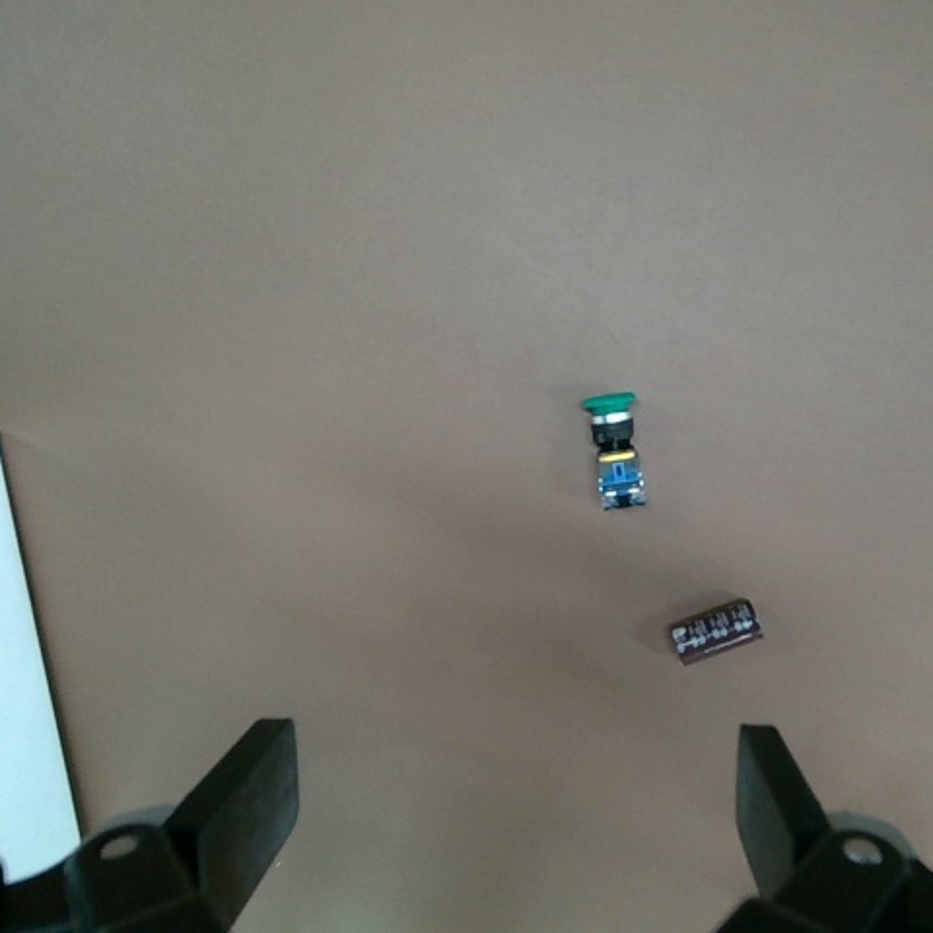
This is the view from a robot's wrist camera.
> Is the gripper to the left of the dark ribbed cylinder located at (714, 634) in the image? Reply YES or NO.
YES
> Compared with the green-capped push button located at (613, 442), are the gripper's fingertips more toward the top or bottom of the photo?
The gripper's fingertips are closer to the bottom edge than the green-capped push button located at (613, 442).
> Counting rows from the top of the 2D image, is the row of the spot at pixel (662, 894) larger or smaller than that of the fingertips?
The row number is larger for the spot at pixel (662, 894).
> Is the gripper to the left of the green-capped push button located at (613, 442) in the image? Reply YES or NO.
YES
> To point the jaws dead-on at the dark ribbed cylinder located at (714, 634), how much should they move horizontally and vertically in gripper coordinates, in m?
It's 0.113 m to the right and 0.099 m down.
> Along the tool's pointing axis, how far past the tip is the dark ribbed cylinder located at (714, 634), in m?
0.357 m or so.
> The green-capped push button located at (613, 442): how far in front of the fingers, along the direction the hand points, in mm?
Still 357 mm.
